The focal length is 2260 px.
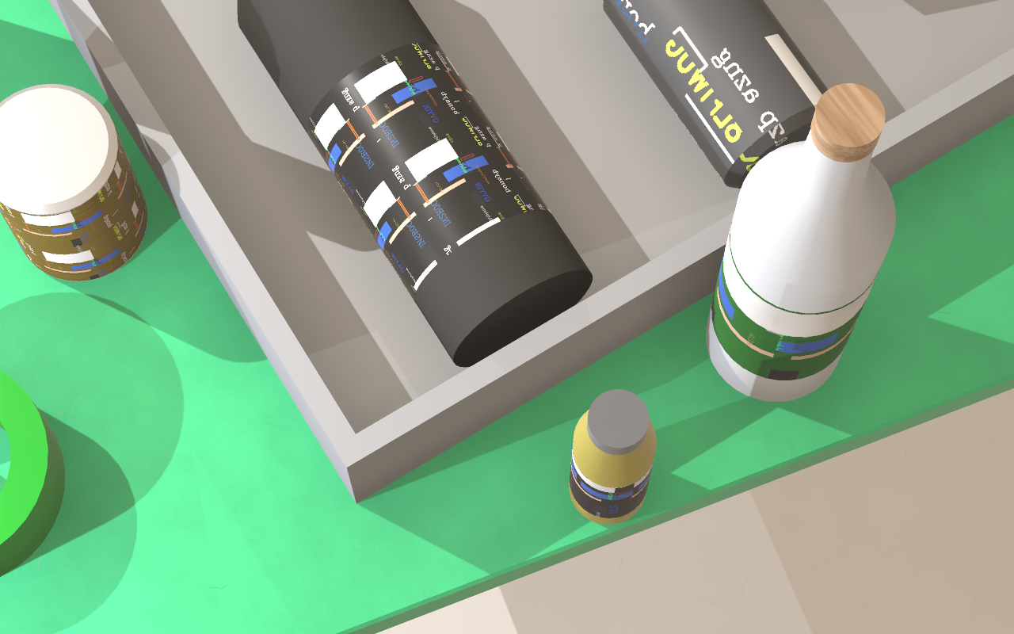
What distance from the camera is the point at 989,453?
6.930 ft

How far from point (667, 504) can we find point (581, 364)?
0.294 ft

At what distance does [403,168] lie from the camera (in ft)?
3.915

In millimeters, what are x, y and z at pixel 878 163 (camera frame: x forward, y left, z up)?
(1225, -201, 83)

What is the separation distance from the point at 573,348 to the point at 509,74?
0.624 feet

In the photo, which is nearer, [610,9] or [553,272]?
[553,272]

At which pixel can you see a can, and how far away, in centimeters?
(68, 184), 116.7 centimeters

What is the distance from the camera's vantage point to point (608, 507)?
1.184 m

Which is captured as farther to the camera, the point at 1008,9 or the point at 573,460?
the point at 1008,9

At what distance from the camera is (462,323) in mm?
1178

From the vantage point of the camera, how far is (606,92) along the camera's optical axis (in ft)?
4.264

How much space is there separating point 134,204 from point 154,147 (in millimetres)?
40

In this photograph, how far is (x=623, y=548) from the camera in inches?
82.05

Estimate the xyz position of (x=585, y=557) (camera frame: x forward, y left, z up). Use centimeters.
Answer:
(208.1, -7.3, -22.2)

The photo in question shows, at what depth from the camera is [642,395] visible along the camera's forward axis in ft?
4.081

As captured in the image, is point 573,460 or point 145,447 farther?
point 145,447

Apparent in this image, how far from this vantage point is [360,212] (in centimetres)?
122.5

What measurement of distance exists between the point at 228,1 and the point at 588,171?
0.771 feet
